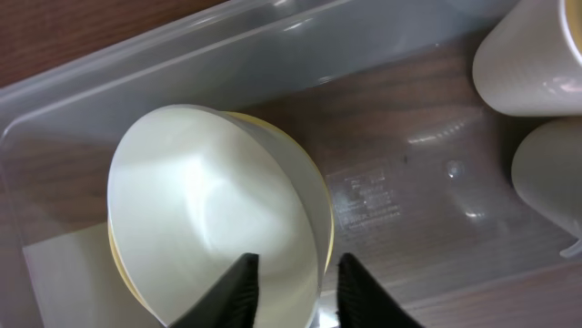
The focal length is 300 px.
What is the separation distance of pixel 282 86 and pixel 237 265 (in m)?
0.14

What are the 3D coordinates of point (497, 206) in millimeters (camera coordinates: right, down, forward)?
(131, 27, 188)

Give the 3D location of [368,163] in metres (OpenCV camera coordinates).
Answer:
(0.049, -0.001, 0.194)

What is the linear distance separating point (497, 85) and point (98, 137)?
0.845 feet

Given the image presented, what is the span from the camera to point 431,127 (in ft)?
0.62

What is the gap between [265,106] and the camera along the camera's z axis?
0.651 feet

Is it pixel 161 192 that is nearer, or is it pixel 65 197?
pixel 161 192

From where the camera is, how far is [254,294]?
0.10 metres

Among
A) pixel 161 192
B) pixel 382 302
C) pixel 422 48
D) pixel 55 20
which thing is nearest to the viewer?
pixel 382 302

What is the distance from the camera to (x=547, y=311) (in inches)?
7.40

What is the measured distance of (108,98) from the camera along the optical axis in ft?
0.68

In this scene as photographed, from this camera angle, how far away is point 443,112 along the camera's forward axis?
18.9 centimetres

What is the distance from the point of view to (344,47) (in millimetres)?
193

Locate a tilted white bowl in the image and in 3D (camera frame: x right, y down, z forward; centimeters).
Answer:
(201, 219), at (-5.6, 3.3, 18.0)

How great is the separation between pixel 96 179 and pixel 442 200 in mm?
239

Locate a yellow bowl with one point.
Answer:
(325, 227)

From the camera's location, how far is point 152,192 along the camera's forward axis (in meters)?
0.16

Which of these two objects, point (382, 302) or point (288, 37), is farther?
point (288, 37)

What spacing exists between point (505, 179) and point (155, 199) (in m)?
0.21
